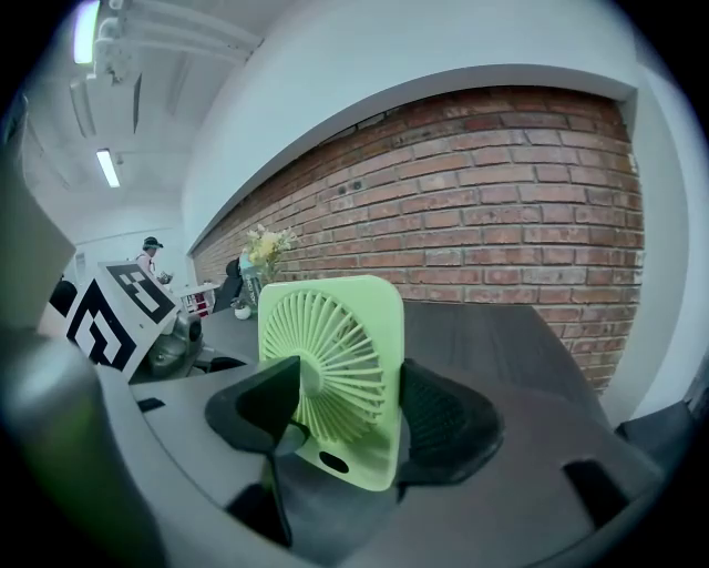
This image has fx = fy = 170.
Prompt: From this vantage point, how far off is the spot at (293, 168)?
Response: 29.3in

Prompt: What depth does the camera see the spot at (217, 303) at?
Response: 44.6in

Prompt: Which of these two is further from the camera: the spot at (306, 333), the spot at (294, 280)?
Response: the spot at (294, 280)

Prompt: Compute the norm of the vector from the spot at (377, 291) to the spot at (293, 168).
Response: 36.5in

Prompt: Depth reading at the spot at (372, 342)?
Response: 3.4in

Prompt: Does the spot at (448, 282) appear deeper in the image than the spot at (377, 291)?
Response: yes

